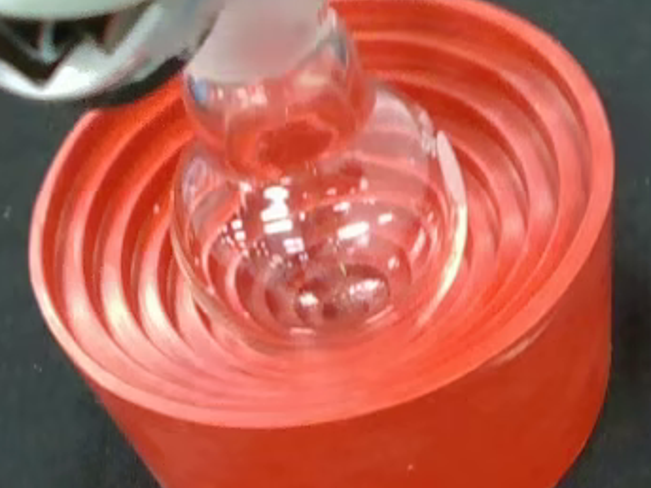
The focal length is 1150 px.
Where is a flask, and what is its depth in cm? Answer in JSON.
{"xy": [316, 214], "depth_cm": 18.3}
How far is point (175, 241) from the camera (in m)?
0.195
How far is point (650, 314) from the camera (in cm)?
21.7
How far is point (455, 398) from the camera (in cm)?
16.3
